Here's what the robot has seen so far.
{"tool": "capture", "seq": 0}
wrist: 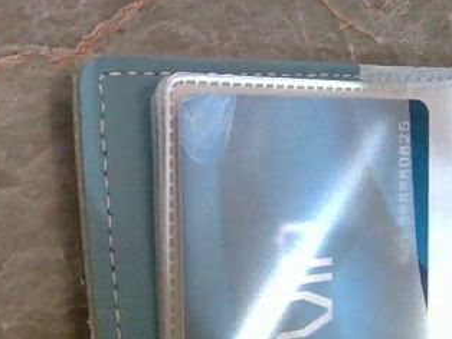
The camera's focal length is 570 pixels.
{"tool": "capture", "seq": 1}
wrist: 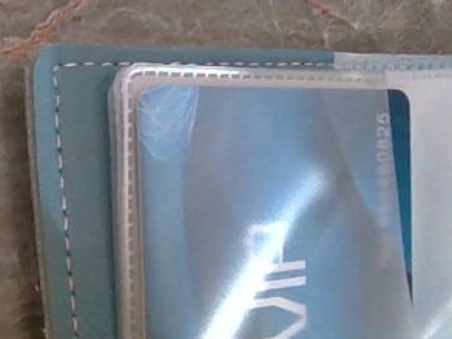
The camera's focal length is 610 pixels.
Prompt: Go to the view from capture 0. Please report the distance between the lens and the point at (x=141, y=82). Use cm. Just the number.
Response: 9.0

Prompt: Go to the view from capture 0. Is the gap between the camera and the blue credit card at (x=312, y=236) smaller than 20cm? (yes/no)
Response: Yes

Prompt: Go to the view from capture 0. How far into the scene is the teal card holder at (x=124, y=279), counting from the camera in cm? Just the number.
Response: 8.6

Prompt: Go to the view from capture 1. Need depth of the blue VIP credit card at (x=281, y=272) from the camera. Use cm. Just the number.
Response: 10.3

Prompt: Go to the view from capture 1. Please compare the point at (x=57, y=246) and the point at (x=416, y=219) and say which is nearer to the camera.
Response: point at (x=57, y=246)

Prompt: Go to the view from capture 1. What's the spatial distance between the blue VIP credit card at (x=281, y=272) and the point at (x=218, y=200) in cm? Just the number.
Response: 1.7

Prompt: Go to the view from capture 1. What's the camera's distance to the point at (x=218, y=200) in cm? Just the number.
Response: 9.6

